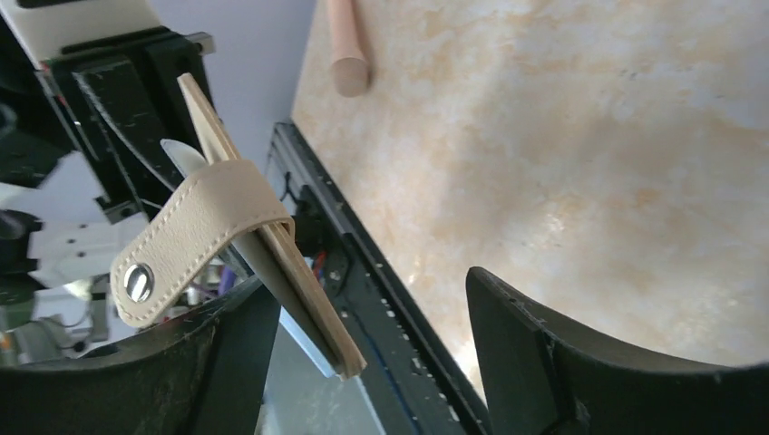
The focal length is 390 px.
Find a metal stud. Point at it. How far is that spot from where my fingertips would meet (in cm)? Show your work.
Where the fingertips would meet: at (374, 274), depth ≈ 14.9 cm
Metal stud: at (137, 278), depth ≈ 10.8 cm
Forward = object depth - fingertip depth = 10.8 - 14.9 = -4.1 cm
Right of the fingertips ≈ -6.5 cm
Down from the fingertips ≈ -0.4 cm
Straight-line distance = √(forward² + right² + down²) = √((-4.1)² + (-6.5)² + (-0.4)²) = 7.7 cm
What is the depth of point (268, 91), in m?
0.750
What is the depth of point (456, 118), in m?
0.359
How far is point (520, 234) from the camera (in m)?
0.300
